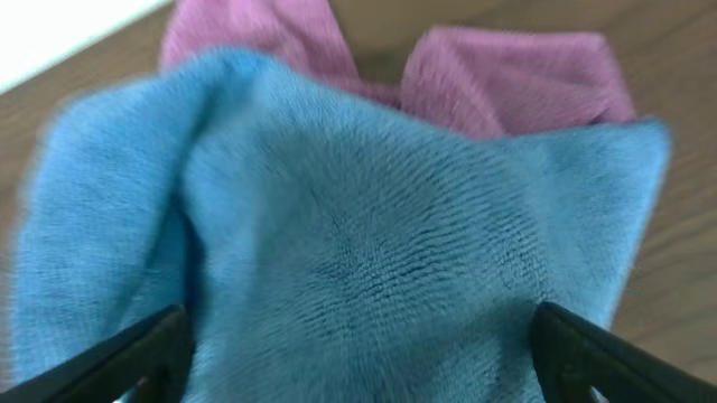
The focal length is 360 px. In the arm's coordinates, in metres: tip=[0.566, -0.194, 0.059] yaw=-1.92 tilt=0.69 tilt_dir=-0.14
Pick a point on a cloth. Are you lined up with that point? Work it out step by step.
Cloth: pixel (362, 240)
Going straight down, the gripper lands at: (357, 331)
Error right in the image ≈ 0.002 m
Error up in the image ≈ 0.025 m
Image right, in the arm's axes = (cos(yaw), sin(yaw)) = (cos(-1.92), sin(-1.92)) = (-0.342, -0.940)
Image up, in the arm's axes = (-sin(yaw), cos(yaw)) = (0.940, -0.342)
Move = error right × image right + error up × image up = 0.002 × (-0.342, -0.940) + 0.025 × (0.940, -0.342) = (0.023, -0.010) m
Goal = tip + move = (0.566, -0.194) + (0.023, -0.010) = (0.589, -0.204) m
Distance to move = √(0.023² + (-0.010)²) = 0.025 m
Lined up (within 0.02 m)? 0.025 ≥ 0.02, so no
